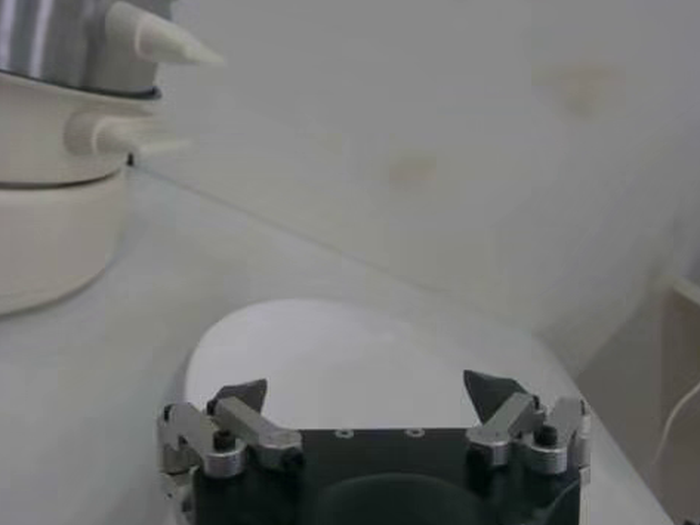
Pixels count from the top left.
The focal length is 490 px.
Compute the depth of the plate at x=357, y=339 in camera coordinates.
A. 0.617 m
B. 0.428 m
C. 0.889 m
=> B
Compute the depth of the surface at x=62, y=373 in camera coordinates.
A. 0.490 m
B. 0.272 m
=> B
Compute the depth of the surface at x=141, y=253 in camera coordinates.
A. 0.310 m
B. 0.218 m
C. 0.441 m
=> C
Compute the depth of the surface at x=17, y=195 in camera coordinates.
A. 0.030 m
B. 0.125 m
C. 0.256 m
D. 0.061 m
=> C
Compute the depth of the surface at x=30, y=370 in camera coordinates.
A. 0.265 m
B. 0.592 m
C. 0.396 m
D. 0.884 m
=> A
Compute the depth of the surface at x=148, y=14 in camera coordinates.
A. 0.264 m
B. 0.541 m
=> A
